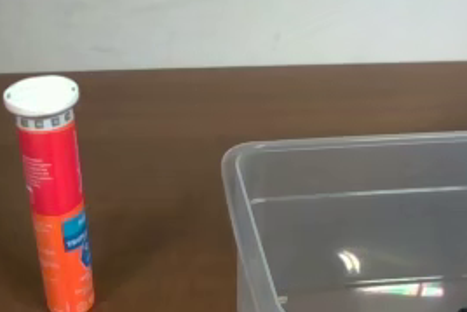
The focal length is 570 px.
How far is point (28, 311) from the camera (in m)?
0.329
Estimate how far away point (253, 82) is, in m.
0.601
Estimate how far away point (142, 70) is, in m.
0.629
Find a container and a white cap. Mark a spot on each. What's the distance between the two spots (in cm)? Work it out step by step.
Container: at (406, 227), depth ≈ 32.3 cm
White cap: at (39, 96), depth ≈ 26.3 cm
Gap across the image ≈ 20.8 cm
Depth gap = 32.3 - 26.3 = 6.0 cm
Distance = √(gap across the image² + depth gap²) = √(20.8² + 6.0²) = 21.6 cm
